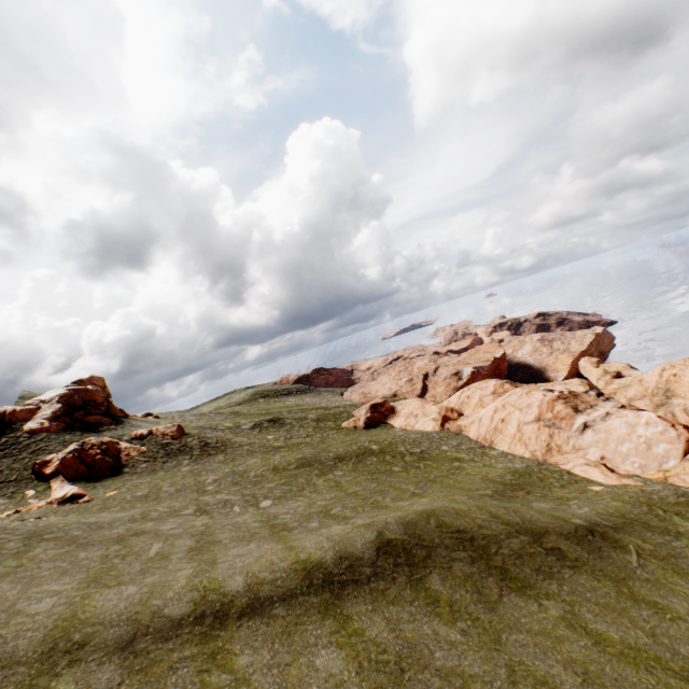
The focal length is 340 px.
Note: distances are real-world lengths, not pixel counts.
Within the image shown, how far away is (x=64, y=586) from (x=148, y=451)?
1030 inches

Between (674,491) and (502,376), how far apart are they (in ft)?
193

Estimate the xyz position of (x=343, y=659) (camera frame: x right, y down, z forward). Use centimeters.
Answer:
(-1, 783, 856)

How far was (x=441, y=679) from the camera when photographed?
8.07 metres

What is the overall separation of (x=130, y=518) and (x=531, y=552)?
20696mm

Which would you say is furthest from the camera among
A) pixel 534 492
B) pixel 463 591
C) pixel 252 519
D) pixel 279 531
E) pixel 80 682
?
pixel 534 492

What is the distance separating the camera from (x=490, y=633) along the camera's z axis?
9.67 m

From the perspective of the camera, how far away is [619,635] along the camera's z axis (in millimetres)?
9844

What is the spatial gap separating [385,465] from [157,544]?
65.1ft

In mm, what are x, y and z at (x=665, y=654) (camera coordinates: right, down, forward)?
(8563, 8247, 9180)

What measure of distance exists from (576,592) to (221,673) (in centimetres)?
1147

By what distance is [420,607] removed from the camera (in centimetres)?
1057

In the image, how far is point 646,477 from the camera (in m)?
24.9

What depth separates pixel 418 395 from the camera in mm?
68438

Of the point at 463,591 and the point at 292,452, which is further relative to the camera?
the point at 292,452

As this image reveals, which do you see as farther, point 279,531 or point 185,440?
point 185,440

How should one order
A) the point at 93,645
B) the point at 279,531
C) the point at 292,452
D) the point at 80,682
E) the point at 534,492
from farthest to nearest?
the point at 292,452, the point at 534,492, the point at 279,531, the point at 93,645, the point at 80,682

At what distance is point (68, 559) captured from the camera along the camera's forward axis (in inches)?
517

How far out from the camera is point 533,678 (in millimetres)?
8203

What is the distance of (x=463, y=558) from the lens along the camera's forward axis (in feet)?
42.7

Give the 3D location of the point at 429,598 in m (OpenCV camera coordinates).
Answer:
(2.69, 8.08, 10.98)

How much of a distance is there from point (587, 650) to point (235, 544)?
1231cm

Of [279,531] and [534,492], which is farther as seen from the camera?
[534,492]
